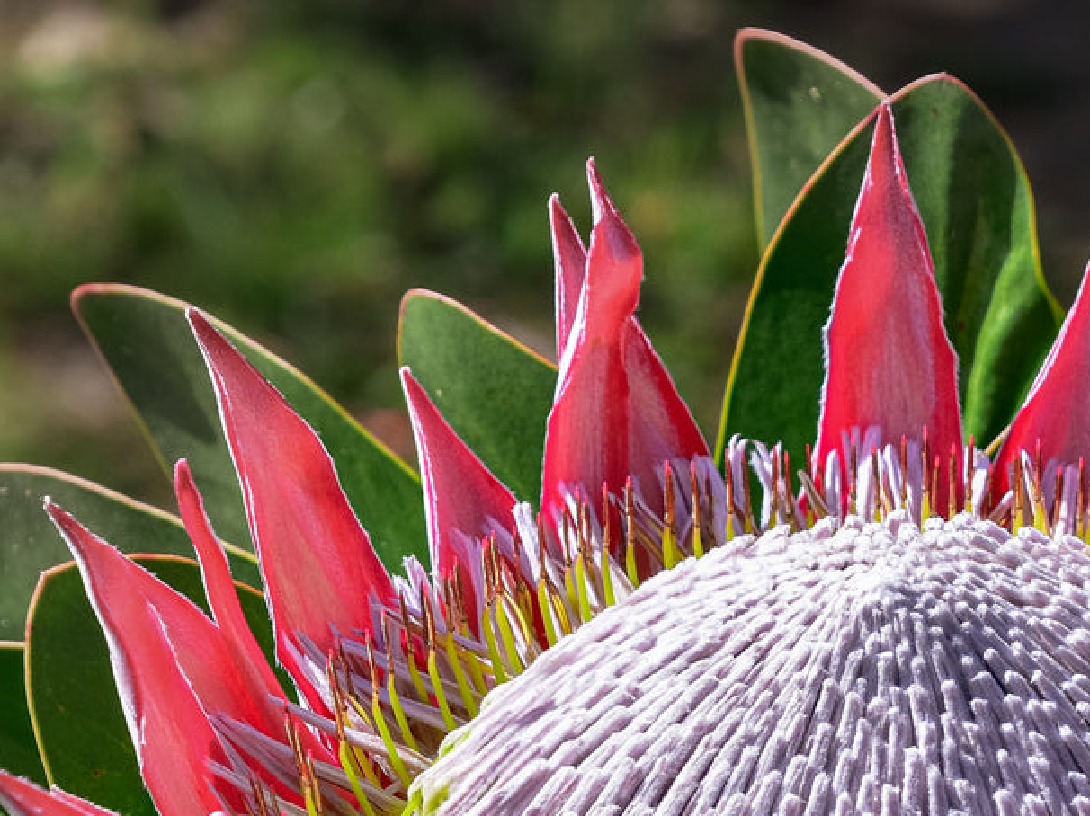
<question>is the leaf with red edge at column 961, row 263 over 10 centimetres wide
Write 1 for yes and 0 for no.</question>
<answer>0</answer>
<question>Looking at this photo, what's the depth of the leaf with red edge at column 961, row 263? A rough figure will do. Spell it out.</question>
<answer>forty-five centimetres</answer>
